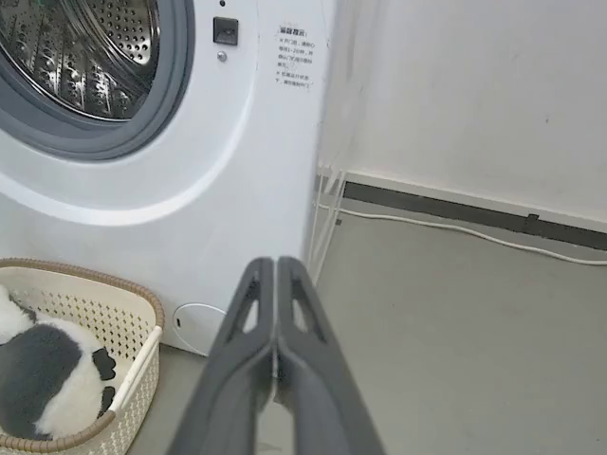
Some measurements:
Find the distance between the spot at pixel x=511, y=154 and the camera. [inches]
Approximately 37.1 inches.
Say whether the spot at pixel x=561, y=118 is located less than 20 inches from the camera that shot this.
No.
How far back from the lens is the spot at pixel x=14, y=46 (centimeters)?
It's about 55.8 centimeters away.
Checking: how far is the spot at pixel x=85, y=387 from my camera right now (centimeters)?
I'd say 53.3 centimeters.
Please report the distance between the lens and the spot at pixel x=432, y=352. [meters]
0.765 meters.
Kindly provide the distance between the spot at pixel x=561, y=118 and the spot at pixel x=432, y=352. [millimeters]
About 490 millimeters.
